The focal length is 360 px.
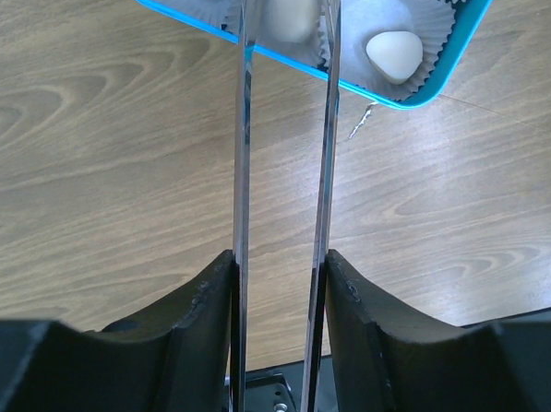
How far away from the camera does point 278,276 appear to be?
0.321m

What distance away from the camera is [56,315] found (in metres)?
0.342

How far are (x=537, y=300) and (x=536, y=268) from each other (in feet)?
0.126

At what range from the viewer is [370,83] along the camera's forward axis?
0.776 feet

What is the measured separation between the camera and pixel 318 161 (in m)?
0.277

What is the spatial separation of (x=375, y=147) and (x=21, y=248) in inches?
12.11

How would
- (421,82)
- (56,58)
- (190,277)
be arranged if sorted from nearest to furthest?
(421,82), (56,58), (190,277)

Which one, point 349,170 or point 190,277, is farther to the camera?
point 190,277

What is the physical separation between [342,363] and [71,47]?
0.858 feet

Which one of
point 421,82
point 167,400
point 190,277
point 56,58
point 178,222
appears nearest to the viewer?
point 167,400

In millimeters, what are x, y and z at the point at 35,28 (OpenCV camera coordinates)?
(-158, -117, 242)

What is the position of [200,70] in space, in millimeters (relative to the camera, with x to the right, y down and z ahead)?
(-51, -93, 251)

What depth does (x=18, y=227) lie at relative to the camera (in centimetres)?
30.3

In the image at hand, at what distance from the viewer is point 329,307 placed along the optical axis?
0.434 ft

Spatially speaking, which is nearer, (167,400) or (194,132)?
(167,400)

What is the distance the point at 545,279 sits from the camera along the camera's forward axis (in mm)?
320

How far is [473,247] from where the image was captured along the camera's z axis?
307 millimetres

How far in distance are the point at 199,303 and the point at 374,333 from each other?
0.044m

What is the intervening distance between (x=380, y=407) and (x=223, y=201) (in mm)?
237

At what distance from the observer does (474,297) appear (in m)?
0.329

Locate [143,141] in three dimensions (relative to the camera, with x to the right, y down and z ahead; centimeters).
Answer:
(-9.9, -4.8, 27.2)

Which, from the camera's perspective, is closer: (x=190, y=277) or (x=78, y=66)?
(x=78, y=66)

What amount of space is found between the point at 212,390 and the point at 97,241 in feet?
0.816
